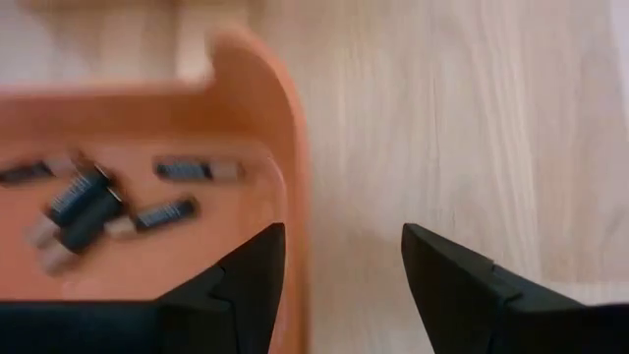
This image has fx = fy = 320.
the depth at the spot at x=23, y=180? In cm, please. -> The spot at x=23, y=180 sits about 15.3 cm away.
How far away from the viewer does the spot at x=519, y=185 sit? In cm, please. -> 14.7 cm or so.
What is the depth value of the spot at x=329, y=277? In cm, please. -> Roughly 14.7 cm.
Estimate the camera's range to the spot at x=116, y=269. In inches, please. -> Estimated at 5.8 in.
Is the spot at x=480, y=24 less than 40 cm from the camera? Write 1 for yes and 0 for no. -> 1
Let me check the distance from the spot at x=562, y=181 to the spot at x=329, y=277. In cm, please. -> Looks like 11.6 cm.
